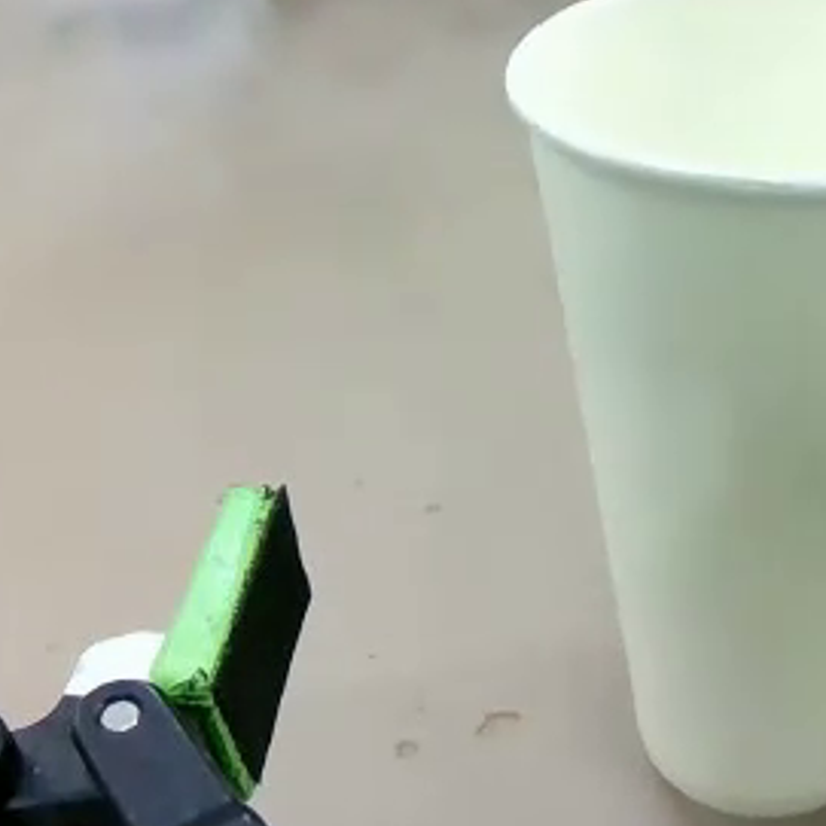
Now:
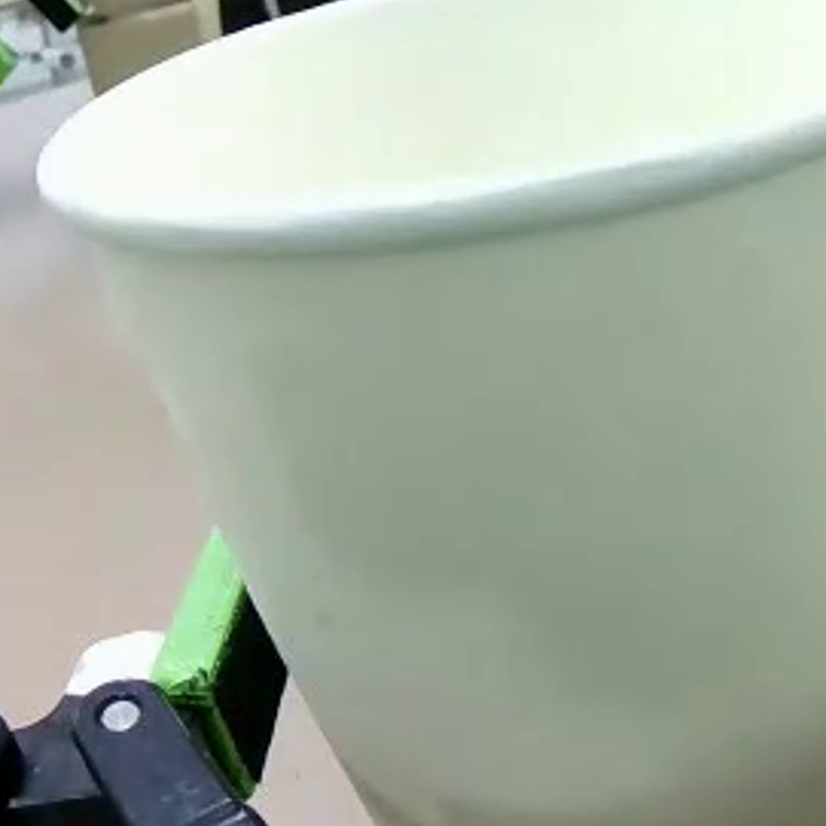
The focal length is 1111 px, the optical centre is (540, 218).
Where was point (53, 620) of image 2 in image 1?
[270, 401]
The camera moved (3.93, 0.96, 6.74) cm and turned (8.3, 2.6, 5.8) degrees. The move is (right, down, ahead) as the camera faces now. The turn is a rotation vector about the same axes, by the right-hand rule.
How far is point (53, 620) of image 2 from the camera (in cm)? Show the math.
Match in image 1: (270, 401)
Lens distortion: too large to triangulate
Depth by eye ~ 27.8 cm
